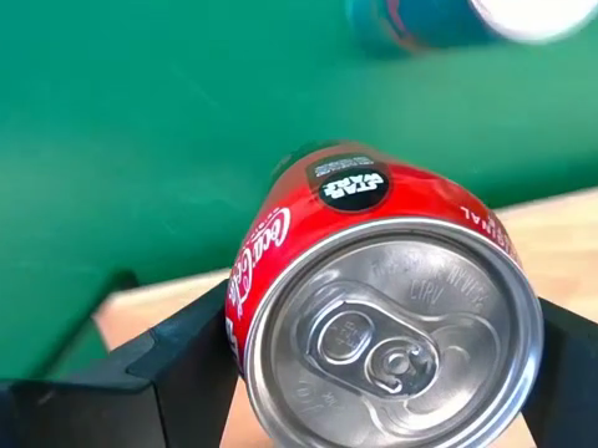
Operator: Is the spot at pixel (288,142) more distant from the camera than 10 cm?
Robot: Yep
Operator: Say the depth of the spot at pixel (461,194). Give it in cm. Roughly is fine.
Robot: 8
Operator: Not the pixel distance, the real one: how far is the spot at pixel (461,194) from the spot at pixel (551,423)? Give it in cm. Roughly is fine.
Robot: 5
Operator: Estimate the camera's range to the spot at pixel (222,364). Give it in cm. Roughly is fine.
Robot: 8
